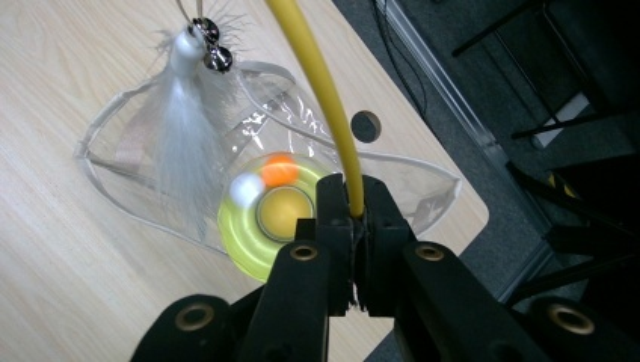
Q: If I'm looking through this camera, how far away is the spot at (533, 204) in inches? Number only.
A: 52.5
Q: Quick one: depth of the spot at (181, 290) in inches? Number only.
A: 16.0
Q: How far is the spot at (126, 147) from where the picture was taken in inches? Number only.
A: 13.0
Q: please estimate depth for the spot at (165, 242)
(in inches) Number only.
A: 16.0
Q: I want to know how far the spot at (520, 217) is from the spot at (126, 147). (in inches) Number only.
A: 55.7
Q: Measure the spot at (553, 18) to the spot at (533, 204), straight line. (in inches) Number only.
A: 27.9
